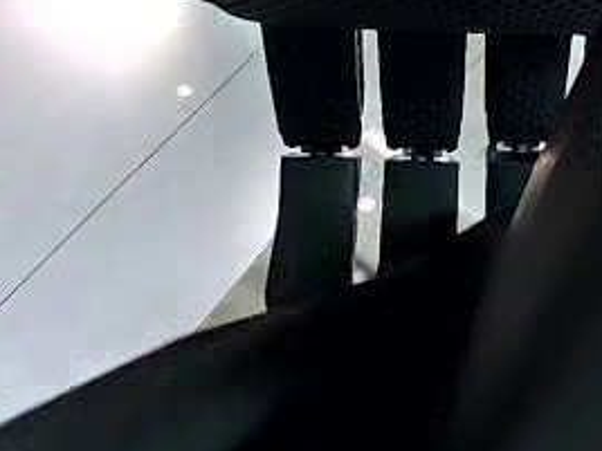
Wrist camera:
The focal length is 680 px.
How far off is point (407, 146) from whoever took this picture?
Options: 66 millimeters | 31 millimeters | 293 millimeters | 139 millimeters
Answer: 139 millimeters
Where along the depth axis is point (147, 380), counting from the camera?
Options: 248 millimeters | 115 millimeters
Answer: 115 millimeters
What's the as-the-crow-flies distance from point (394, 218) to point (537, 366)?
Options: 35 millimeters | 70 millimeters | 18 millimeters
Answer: 70 millimeters
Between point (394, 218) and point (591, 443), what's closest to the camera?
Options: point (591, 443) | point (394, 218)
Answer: point (591, 443)
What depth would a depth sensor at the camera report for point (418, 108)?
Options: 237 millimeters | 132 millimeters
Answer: 132 millimeters
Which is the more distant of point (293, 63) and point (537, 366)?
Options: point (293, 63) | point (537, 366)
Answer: point (293, 63)
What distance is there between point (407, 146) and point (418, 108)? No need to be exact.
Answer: 10 millimeters
